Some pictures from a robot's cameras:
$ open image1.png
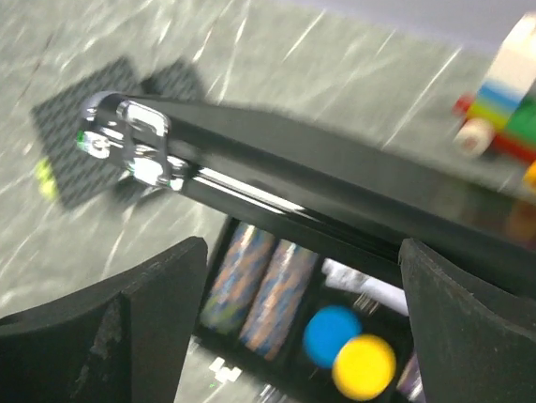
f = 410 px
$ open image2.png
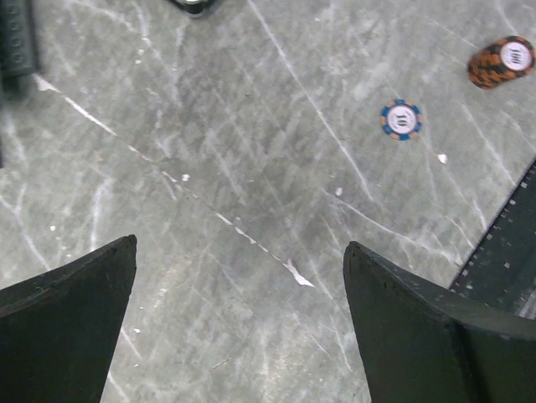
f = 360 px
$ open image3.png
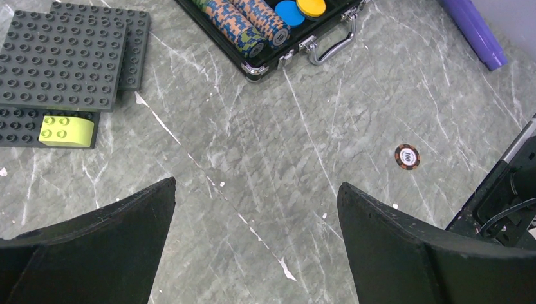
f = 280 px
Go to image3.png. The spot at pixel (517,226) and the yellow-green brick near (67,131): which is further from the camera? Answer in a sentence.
That's the spot at pixel (517,226).

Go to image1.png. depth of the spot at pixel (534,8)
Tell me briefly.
Estimated at 288 mm.

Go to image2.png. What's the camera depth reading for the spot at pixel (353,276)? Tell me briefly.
Estimated at 133 mm.

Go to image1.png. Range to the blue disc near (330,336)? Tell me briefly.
372 mm, roughly.

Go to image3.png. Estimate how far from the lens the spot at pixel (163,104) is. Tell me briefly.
Somewhere near 382 mm.

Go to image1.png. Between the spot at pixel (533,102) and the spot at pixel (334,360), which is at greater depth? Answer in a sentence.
The spot at pixel (334,360), it's more distant.

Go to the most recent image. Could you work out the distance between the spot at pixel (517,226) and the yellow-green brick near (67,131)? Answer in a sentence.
They're about 620 mm apart.

